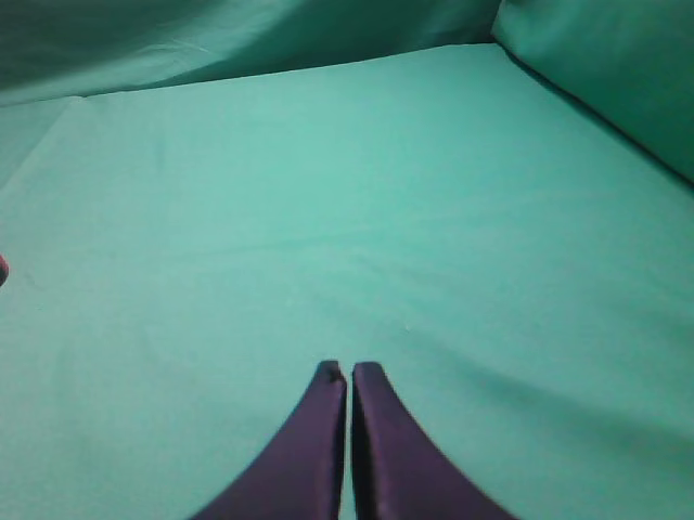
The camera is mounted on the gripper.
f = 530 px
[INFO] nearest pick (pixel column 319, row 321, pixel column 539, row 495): pixel column 539, row 495
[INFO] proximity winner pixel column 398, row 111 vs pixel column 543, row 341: pixel column 543, row 341
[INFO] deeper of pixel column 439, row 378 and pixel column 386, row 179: pixel column 386, row 179
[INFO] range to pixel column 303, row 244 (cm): 37.2
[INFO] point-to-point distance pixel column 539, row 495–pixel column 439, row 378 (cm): 7.0
